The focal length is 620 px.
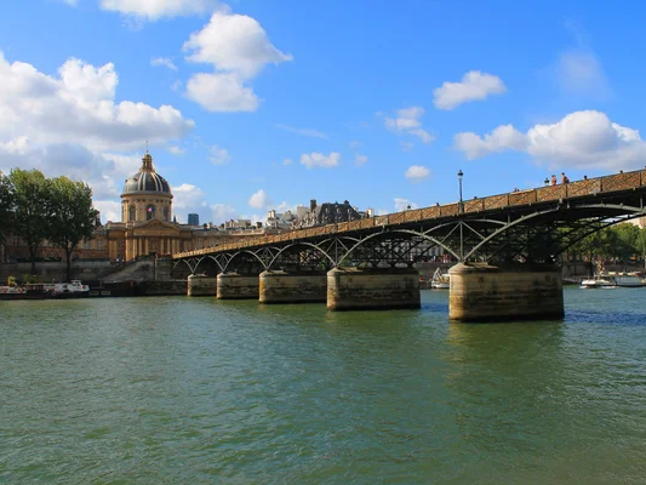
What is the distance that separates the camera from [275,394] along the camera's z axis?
18740 millimetres

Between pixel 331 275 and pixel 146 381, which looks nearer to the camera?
pixel 146 381

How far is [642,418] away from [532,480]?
5.45m

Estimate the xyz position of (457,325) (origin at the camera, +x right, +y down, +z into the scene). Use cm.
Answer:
(756, 467, 3519)

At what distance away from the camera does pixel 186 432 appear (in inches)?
586

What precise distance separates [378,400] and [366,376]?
3.58 metres

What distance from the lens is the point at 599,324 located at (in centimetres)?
3589

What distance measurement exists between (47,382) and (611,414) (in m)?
17.5

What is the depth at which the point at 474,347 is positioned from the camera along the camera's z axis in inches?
1063

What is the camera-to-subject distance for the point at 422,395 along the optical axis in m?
18.2

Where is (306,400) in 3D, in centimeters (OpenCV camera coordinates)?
(-49, 456, 1795)

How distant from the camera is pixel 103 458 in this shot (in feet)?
42.9

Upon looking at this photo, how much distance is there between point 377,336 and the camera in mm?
32377

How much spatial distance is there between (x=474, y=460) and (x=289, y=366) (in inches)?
462

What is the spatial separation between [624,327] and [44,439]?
3016cm

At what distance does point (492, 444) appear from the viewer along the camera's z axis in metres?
13.6

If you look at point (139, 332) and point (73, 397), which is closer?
point (73, 397)

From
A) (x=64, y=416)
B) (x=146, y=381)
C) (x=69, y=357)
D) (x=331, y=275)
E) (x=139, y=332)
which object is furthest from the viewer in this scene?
(x=331, y=275)

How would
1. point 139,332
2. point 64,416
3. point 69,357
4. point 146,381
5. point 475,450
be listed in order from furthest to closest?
1. point 139,332
2. point 69,357
3. point 146,381
4. point 64,416
5. point 475,450

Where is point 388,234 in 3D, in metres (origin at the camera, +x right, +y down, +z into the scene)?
(4.90, -0.59, 46.83)

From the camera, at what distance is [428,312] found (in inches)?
1849

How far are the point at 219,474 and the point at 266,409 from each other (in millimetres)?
4929

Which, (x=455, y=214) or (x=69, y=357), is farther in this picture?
(x=455, y=214)
